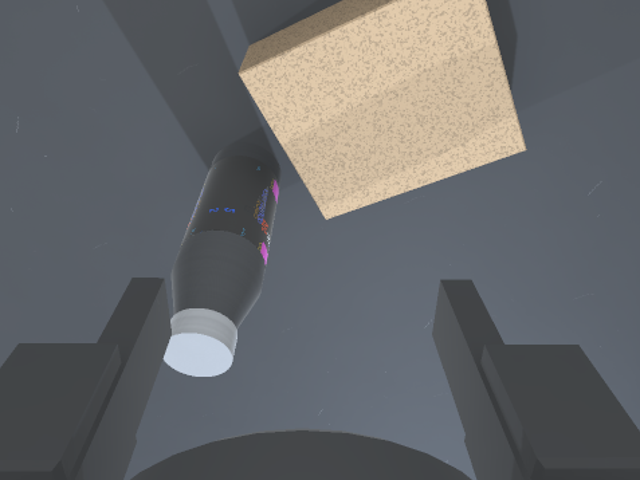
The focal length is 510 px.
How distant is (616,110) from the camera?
0.926ft

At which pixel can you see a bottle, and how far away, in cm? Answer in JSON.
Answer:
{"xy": [223, 259], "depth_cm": 23.2}

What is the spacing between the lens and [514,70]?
269mm

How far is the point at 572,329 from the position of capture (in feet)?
1.328

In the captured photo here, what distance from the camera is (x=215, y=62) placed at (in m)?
0.273

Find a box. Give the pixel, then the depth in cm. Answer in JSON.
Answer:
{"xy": [388, 86], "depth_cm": 23.9}

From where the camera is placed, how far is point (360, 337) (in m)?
0.422

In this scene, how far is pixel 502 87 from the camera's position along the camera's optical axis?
9.33 inches

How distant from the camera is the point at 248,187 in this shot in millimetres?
274

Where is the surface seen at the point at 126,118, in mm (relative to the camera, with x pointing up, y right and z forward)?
(72, -114, 297)

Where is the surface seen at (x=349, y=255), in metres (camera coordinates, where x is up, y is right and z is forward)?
(-0.011, 0.021, 0.362)

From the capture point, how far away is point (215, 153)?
31.1 cm

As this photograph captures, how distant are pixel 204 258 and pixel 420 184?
0.121 m
